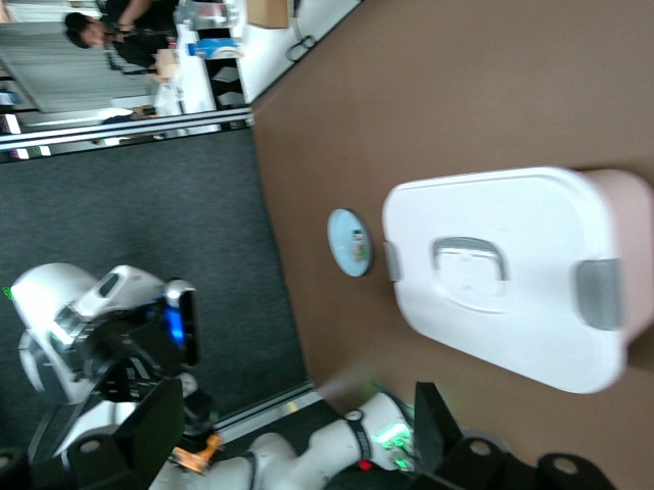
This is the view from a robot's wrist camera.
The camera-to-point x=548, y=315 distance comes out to 409 mm.
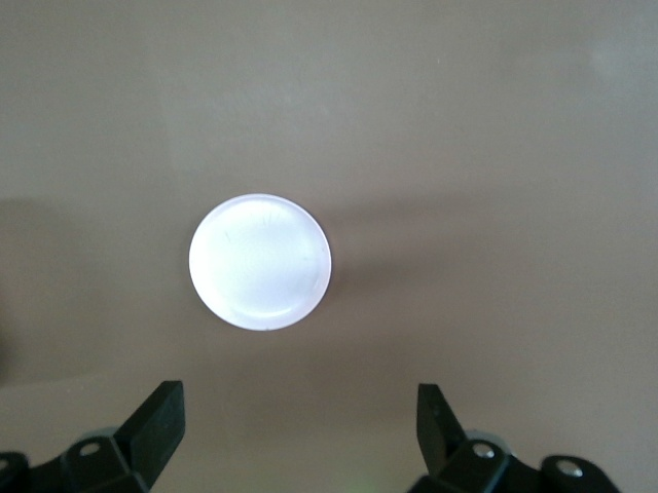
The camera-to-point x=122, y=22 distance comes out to 465 mm.
